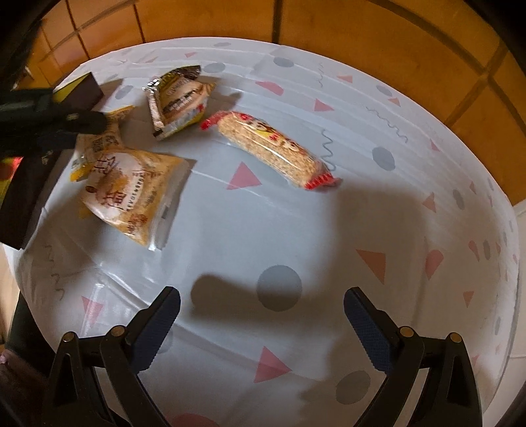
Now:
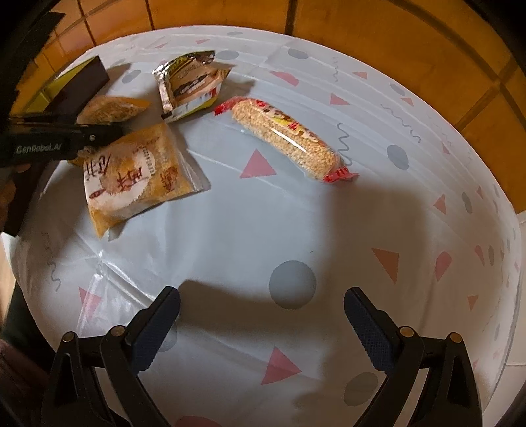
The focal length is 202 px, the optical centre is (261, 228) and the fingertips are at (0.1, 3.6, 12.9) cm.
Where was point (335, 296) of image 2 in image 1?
[322, 297]
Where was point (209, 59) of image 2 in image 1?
[196, 74]
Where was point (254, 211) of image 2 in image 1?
[241, 220]
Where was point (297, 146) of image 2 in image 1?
[279, 156]
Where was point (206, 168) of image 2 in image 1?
[195, 181]
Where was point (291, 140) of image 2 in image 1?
[273, 151]
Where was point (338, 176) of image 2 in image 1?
[320, 182]
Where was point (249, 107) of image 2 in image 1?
[233, 121]
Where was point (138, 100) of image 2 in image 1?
[131, 114]
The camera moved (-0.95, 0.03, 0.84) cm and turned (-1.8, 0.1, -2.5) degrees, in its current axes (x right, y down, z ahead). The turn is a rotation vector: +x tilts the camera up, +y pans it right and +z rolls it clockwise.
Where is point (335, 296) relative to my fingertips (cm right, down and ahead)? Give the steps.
Match in image 1: (322, 297)
Lens distortion: too large to triangulate
Estimated depth: about 12.1 cm
Right of the camera: about 4.9 cm
Down from the camera: about 4.4 cm
Offset = (right, down, depth) - fingertips = (4.9, 4.4, 12.1) - (0.1, 3.6, 12.9) = (4.8, 0.8, -0.8) cm
Between the fingers? maybe
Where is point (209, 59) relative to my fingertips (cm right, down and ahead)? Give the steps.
Match in image 1: (196, 74)
Lens distortion: too large to triangulate
Estimated depth: about 15.3 cm
Right of the camera: about -5.6 cm
Down from the camera: about -17.9 cm
Offset = (right, down, depth) - fingertips = (-5.6, -17.9, 15.3) - (0.1, 3.6, 12.9) = (-5.7, -21.5, 2.4) cm
Between the fingers? no
